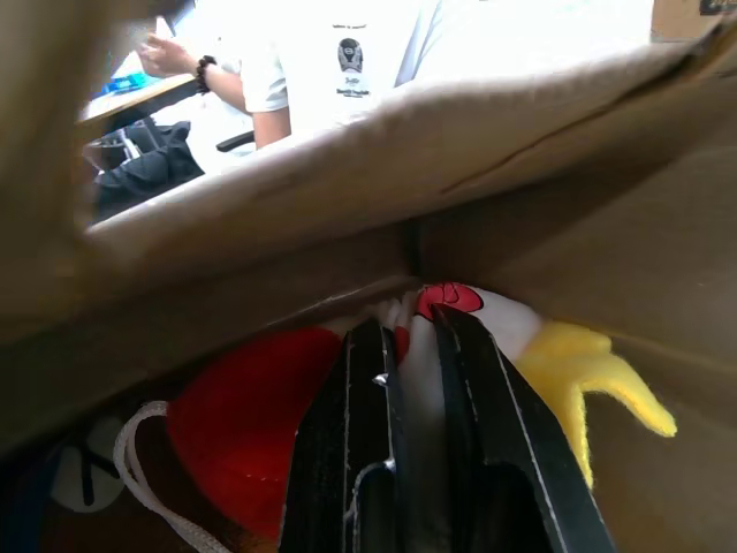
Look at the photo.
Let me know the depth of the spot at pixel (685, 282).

In this image, the depth of the spot at pixel (685, 282) is roughly 3.6 in.

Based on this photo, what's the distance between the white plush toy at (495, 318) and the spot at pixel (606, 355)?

Between the white plush toy at (495, 318) and the spot at pixel (606, 355), the distance is 1.0 in.

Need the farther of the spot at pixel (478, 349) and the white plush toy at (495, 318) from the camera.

Comparing the spot at pixel (478, 349) with the white plush toy at (495, 318), the object at greater depth is the white plush toy at (495, 318).

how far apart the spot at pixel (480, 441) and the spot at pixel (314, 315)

Measured in 3D, the distance from the spot at pixel (480, 441) to the spot at pixel (314, 315) is 3.2 in.

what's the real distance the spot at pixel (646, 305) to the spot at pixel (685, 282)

The Euclidean distance from the spot at pixel (646, 305) to the spot at pixel (685, 282) measures 0.4 in.

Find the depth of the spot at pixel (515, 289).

As far as I can tell, the spot at pixel (515, 289) is 4.6 in from the camera.

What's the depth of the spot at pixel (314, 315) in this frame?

In this image, the depth of the spot at pixel (314, 315) is roughly 5.4 in.

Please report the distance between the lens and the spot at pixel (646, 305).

As far as I can tell, the spot at pixel (646, 305) is 3.8 in from the camera.

